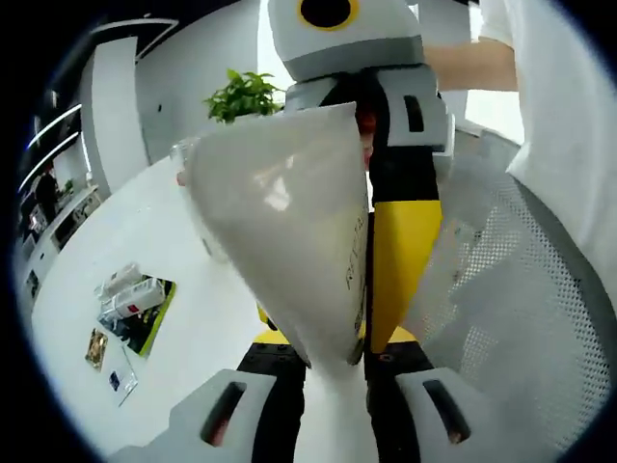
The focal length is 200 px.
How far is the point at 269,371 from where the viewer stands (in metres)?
0.07

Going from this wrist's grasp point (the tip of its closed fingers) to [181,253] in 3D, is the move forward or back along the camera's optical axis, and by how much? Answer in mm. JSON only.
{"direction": "forward", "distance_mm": 138}

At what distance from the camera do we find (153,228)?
31.4cm

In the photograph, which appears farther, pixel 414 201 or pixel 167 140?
pixel 167 140

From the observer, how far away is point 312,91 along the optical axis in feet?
0.29

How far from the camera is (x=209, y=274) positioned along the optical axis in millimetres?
234

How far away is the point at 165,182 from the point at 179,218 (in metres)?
0.33

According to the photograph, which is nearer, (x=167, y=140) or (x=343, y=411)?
(x=343, y=411)

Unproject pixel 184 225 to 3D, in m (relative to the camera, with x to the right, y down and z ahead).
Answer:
(-0.275, -0.023, 0.320)

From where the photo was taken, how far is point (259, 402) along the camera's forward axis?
0.145 ft

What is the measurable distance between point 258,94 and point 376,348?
998 mm

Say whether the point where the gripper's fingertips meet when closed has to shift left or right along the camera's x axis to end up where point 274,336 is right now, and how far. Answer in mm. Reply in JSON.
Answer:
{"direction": "left", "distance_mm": 24}

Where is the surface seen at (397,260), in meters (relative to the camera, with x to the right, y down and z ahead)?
(0.023, 0.008, 0.065)

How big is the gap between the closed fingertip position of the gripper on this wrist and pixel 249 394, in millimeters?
80

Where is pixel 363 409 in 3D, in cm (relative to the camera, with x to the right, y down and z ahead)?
(3.0, 14.3, 12.3)

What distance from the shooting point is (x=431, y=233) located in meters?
0.06

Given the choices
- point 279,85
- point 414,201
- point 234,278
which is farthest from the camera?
point 279,85

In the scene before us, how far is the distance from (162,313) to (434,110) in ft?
1.02

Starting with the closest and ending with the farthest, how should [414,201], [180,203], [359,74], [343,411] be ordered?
[414,201], [359,74], [343,411], [180,203]

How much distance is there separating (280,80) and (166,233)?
7.307 ft

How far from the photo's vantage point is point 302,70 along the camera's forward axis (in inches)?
3.34

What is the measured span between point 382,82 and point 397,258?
82 mm

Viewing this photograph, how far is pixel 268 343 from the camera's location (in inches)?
3.24

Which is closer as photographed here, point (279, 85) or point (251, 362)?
point (251, 362)

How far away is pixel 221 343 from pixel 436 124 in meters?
0.24

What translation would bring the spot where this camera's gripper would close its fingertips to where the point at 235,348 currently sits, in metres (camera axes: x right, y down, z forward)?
(-0.088, 0.059, 0.039)

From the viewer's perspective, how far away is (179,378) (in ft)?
0.41
